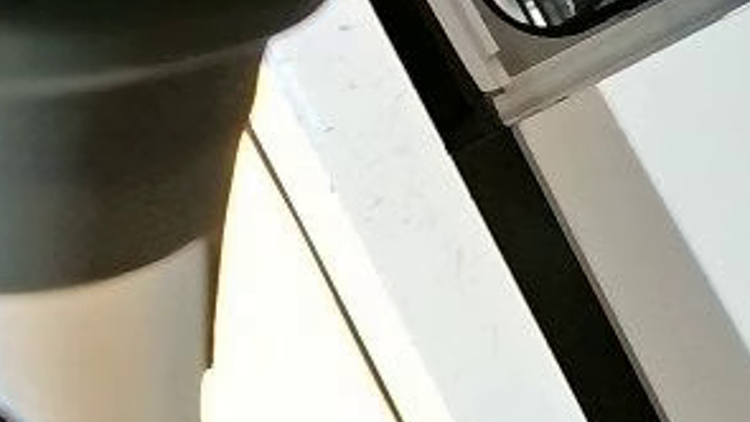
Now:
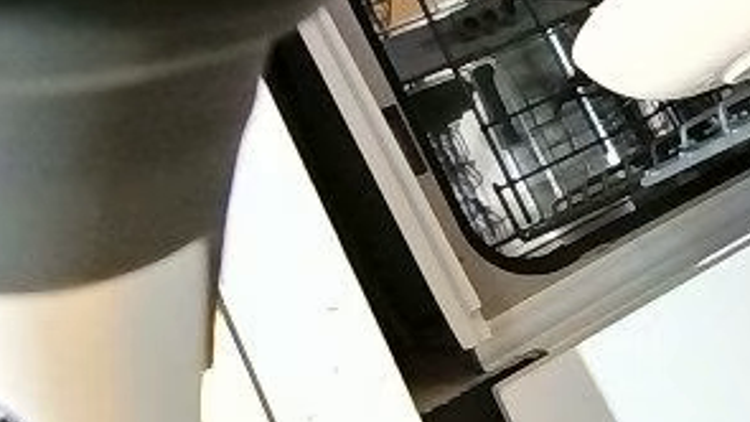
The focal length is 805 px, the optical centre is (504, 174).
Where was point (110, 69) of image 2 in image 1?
on the gripper
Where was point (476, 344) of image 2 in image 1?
[495, 89]
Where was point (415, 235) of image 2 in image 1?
out of view
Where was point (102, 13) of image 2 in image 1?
on the gripper
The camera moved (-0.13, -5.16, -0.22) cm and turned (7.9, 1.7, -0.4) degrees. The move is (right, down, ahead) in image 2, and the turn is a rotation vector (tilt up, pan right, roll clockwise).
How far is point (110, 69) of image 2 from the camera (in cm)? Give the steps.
In image 1: it moves with the camera, so can't triangulate
Depth by eye ≈ 5.3 cm
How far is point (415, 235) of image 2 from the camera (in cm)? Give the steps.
In image 1: out of view, so can't triangulate
Depth by eye ≈ 31.1 cm
